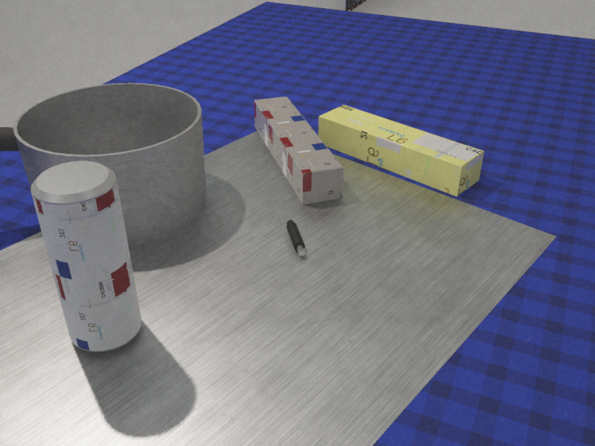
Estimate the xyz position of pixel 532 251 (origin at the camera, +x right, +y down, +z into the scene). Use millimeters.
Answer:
(213, 26, 564)

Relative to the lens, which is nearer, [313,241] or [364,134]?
[313,241]

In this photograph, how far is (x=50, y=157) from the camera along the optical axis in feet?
1.705

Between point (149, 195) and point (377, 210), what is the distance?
223 mm

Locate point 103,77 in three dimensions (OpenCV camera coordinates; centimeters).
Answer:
(-83.0, -62.3, 266.6)

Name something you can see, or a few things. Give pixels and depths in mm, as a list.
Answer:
- can (88, 253): 406 mm
- box (298, 151): 651 mm

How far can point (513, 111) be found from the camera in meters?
0.836

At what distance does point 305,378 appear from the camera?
436 millimetres

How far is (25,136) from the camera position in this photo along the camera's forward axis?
0.587m

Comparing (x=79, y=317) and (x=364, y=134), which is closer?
(x=79, y=317)

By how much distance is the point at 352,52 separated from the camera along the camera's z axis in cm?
104.4

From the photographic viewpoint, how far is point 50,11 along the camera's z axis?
3.574 metres

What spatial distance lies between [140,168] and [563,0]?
12.992 ft

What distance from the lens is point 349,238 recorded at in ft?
1.904

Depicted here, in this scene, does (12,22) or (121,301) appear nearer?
(121,301)

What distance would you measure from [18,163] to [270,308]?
0.386 m

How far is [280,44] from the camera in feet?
3.547

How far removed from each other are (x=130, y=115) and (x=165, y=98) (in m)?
0.048
